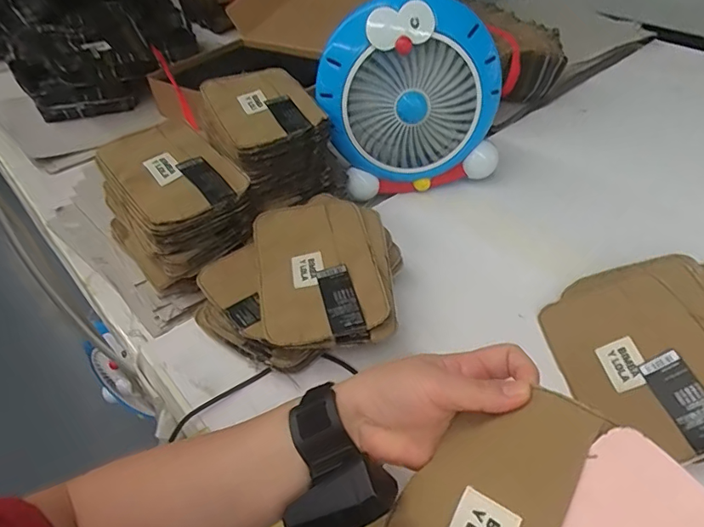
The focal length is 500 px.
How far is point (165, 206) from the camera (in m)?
0.597
